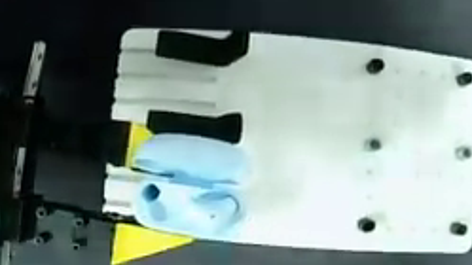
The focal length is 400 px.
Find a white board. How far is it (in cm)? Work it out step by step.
Pixel: (313, 110)
Endpoints: (289, 247), (304, 39)
Apparent size = √((304 - 289)² + (247 - 39)²) = 209 px
Physical size ≈ 15.8 cm
Distance = focal length · physical size / apparent size = 400 · 15.8 / 209 = 30.2 cm
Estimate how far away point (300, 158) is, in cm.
29.3
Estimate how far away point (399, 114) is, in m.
0.291
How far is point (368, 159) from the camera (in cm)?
29.1
